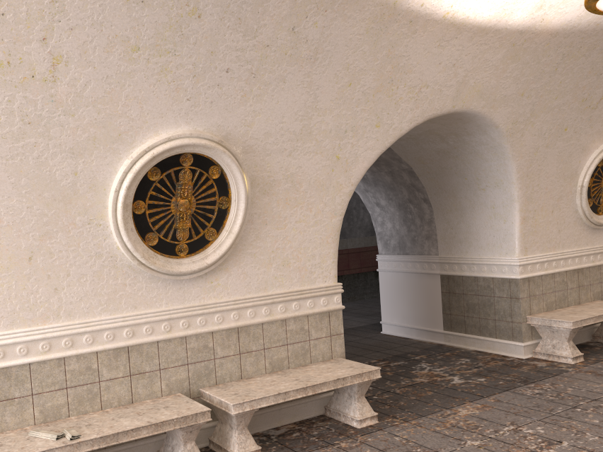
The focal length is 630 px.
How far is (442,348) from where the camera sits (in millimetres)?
8487

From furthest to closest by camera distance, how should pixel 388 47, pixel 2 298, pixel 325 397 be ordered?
pixel 325 397
pixel 388 47
pixel 2 298

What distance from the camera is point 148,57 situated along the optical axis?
4.38 m

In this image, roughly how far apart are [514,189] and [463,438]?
134 inches

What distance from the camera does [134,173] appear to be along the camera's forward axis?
469 centimetres

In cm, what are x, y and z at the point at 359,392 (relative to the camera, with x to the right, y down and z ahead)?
(53, 150, 563)

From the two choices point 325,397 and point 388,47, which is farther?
point 325,397

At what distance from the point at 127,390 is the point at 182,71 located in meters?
2.53

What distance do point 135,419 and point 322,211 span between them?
253cm

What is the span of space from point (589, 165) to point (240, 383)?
17.5 ft

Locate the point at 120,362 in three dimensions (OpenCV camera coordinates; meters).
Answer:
(-1.44, 1.09, 4.93)

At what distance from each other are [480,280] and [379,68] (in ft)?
12.2

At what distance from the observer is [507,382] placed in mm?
6692

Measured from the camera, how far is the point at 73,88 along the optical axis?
425 centimetres

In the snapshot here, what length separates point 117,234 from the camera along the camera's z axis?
4806 mm

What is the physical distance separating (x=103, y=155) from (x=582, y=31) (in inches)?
188

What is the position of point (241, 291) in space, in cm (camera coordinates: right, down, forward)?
(-53, 58, 555)

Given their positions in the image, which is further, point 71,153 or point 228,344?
point 228,344

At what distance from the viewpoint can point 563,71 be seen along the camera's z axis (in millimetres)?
6779

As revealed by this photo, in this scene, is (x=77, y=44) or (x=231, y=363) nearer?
(x=77, y=44)

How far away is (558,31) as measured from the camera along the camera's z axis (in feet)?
20.3

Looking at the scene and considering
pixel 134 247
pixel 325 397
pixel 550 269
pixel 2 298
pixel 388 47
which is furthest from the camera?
pixel 550 269

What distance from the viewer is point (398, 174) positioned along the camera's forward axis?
8783mm
